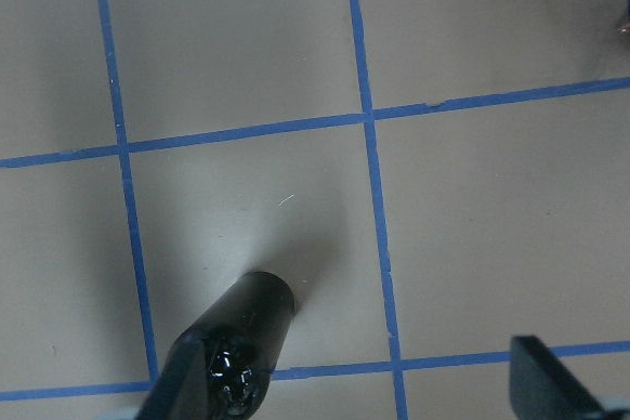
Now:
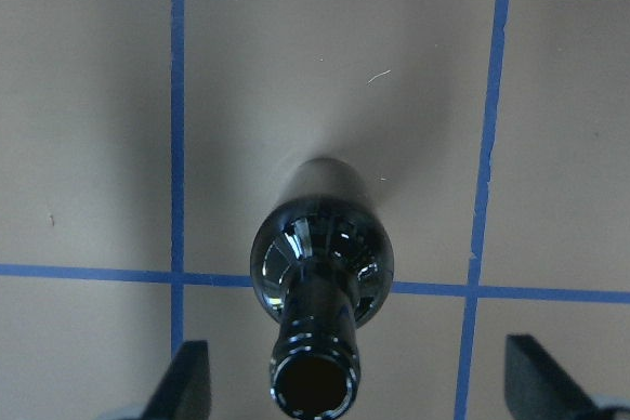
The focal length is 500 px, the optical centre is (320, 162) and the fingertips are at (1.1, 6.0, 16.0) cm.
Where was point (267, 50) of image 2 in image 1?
[197, 194]
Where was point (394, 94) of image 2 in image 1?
[300, 213]
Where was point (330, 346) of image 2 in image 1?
out of view
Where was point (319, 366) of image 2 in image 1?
out of view
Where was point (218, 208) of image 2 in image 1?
[178, 323]
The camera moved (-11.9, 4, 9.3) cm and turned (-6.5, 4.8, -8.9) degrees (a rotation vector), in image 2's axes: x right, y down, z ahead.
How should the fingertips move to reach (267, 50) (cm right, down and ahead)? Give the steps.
Same point in image 1: (197, 194)
Lens distortion: small
With the camera's turn undone = (197, 194) rotated by (6.5, -4.8, 8.9) degrees = (152, 114)
Parallax in x = 152 − 267 = -115 px
Pixels from centre = 152 − 320 = -168 px
Depth = (focal length × move right − pixels from centre × move ahead) ÷ parallax = (500 × (-11.9) − (-168) × 9.3) ÷ (-115) = (-5950 − (-1562.4)) ÷ (-115) = -4387.6 ÷ (-115) = 38.2 cm
Right of the camera = (x − centre x) × depth ÷ focal length = (267 − 320) × 38.2 ÷ 500 = -4.0 cm
Down from the camera = (y − centre y) × depth ÷ focal length = (50 − 162) × 38.2 ÷ 500 = -8.6 cm
From the fingertips = (right, down, depth) − fingertips = (-4.0, -8.6, 38.2) − (1.1, 6.0, 16.0) = (-5.1, -14.6, 22.2) cm
Between the fingers? no
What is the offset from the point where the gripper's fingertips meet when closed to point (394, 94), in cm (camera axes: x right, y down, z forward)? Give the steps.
Same point in image 1: (300, 213)
Lens distortion: small
With the camera's turn undone = (300, 213) rotated by (6.5, -4.8, 8.9) degrees = (255, 149)
Parallax in x = 255 − 394 = -139 px
Pixels from centre = 255 − 320 = -65 px
Depth = (focal length × move right − pixels from centre × move ahead) ÷ parallax = (500 × (-11.9) − (-65) × 9.3) ÷ (-139) = (-5950 − (-604.5)) ÷ (-139) = -5345.5 ÷ (-139) = 38.5 cm
Right of the camera = (x − centre x) × depth ÷ focal length = (394 − 320) × 38.5 ÷ 500 = 5.7 cm
Down from the camera = (y − centre y) × depth ÷ focal length = (94 − 162) × 38.5 ÷ 500 = -5.2 cm
From the fingertips = (right, down, depth) − fingertips = (5.7, -5.2, 38.5) − (1.1, 6.0, 16.0) = (4.6, -11.2, 22.5) cm
Between the fingers? no
